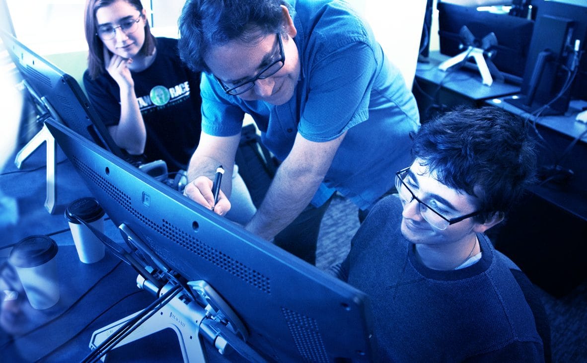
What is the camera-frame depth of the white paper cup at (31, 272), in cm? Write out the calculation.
Edge pixels: (36, 235), (37, 310)
Actual size across the view ~ 16.4 cm
Size in the image = sqrt((37 - 36)**2 + (310 - 235)**2) = 75 px
Focal length ~ 430 px
Distance = focal length * actual size / size in the image = 430 * 16.4 / 75 = 94.0 cm
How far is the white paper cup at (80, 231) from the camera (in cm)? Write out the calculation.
Edge pixels: (78, 198), (99, 261)
Actual size across the view ~ 16.5 cm
Size in the image = sqrt((99 - 78)**2 + (261 - 198)**2) = 66 px
Distance = focal length * actual size / size in the image = 430 * 16.5 / 66 = 107.5 cm
